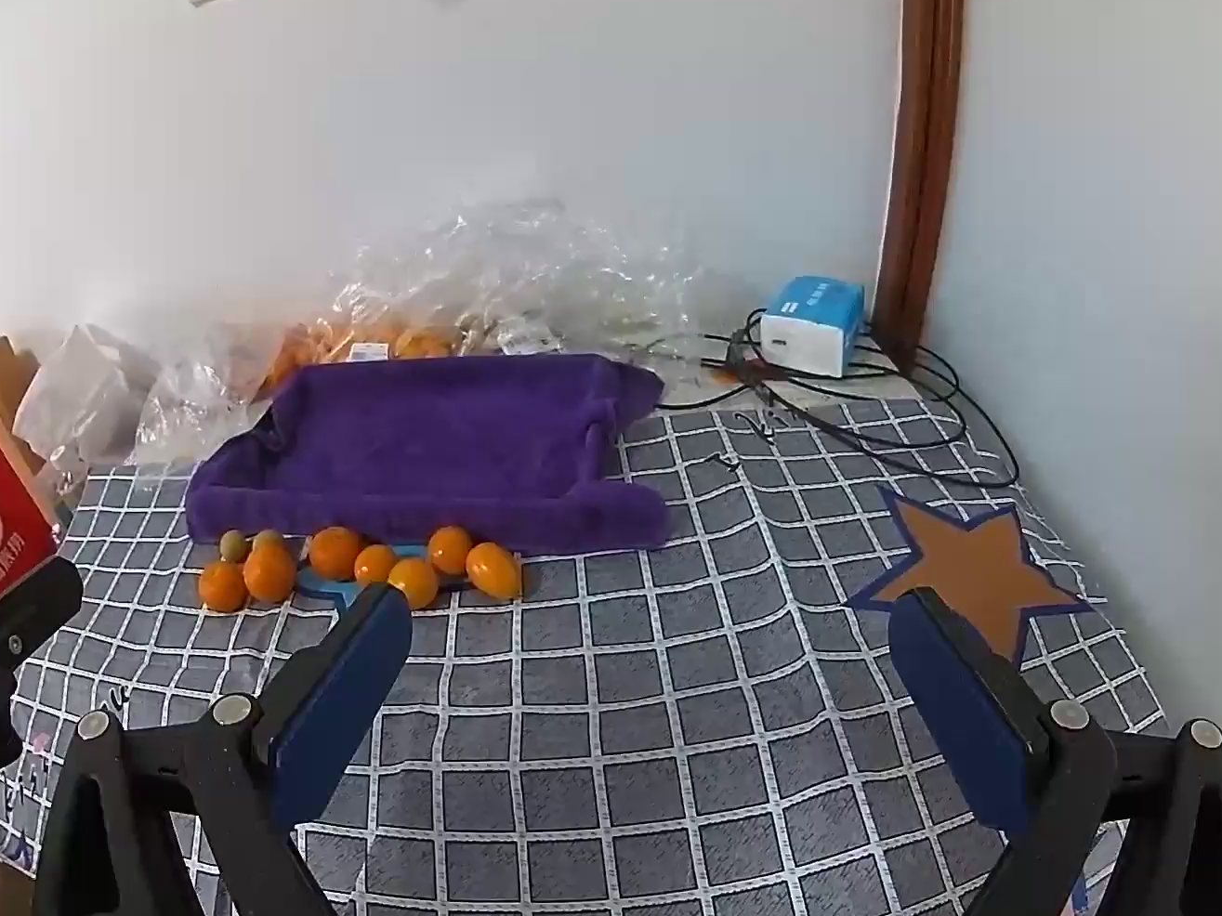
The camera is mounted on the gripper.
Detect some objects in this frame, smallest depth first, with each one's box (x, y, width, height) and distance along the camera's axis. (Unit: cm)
1. orange fruit: [197, 560, 50, 53]; 31.5 cm
2. orange fruit: [242, 542, 54, 60]; 32.3 cm
3. orange fruit: [388, 557, 52, 53]; 33.8 cm
4. orange fruit: [353, 543, 44, 41]; 34.5 cm
5. orange fruit: [308, 527, 53, 55]; 34.7 cm
6. orange fruit: [465, 542, 56, 58]; 34.9 cm
7. orange fruit: [427, 526, 46, 51]; 36.0 cm
8. purple fabric tray: [186, 355, 480, 199]; 47.0 cm
9. clear plastic bag: [129, 324, 154, 146]; 48.3 cm
10. blue and white box: [759, 276, 105, 102]; 55.6 cm
11. black cable: [660, 308, 360, 183]; 59.9 cm
12. clear plastic bag: [267, 201, 428, 190]; 60.3 cm

